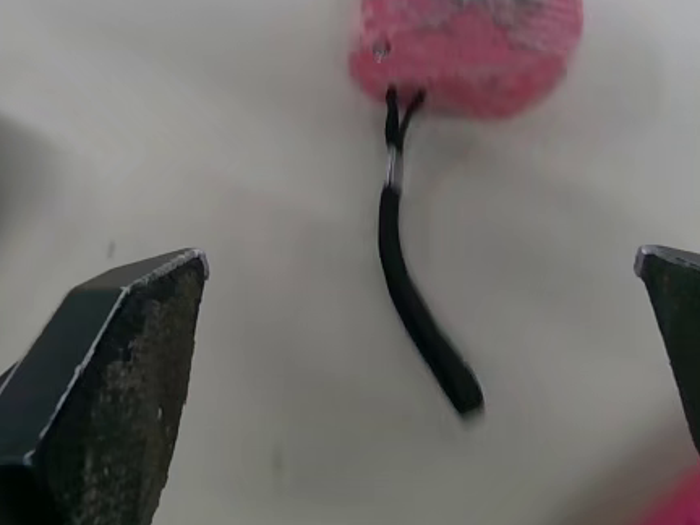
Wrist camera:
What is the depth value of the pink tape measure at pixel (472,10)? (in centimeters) Close to 16.1 centimeters.
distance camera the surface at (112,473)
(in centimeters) That's 6.7 centimeters.
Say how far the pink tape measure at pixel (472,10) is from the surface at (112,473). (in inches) The distance is about 5.5 inches.
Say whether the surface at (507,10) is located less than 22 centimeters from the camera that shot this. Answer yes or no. Yes
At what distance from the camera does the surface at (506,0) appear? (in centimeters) I'd say 16.2 centimeters.
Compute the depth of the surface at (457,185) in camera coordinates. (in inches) The depth is 5.9 inches.
